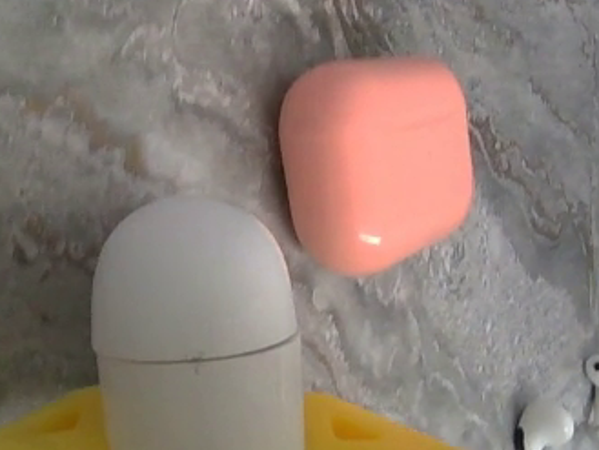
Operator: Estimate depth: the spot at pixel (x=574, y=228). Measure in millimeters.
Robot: 309 millimeters
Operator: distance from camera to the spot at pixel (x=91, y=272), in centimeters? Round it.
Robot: 11 centimeters
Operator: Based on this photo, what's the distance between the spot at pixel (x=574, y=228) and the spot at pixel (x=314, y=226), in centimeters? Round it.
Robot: 20 centimeters
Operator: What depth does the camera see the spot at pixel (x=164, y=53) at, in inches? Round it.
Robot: 5 inches
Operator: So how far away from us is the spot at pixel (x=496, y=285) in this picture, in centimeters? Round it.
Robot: 24 centimeters
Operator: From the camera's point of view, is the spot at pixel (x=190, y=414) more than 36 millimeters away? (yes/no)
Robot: Yes
